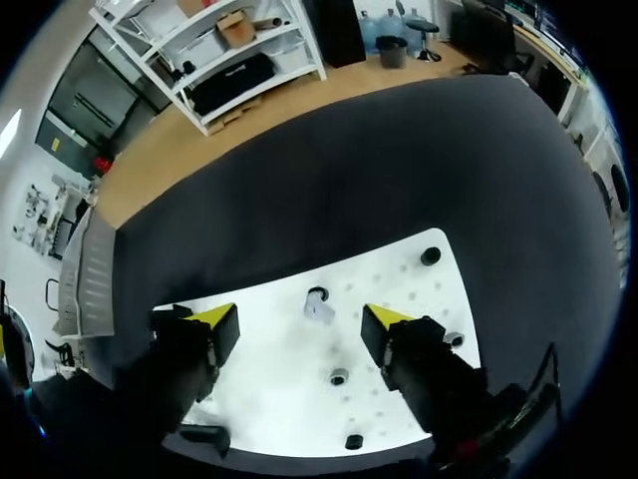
Question: The point at (265, 71) and the point at (392, 227): which of them is farther from the lens?
Answer: The point at (265, 71).

Question: Give me the direct distance from the board at (269, 388) to the point at (421, 260). (in mm)
Answer: 146 millimeters.

Question: How much deeper does the point at (279, 83) sit in the image than the point at (276, 213) in mm?
Answer: 1215 millimeters.

Question: Tell me if the point at (421, 260) is farther away than the point at (252, 67). (yes/no)
Answer: No.

Question: How far from the camera would you say the board at (269, 388) is in mm?
Answer: 127 millimeters.

Question: dist the point at (276, 213) to the point at (252, 67) in mm?
Answer: 1784 millimeters.

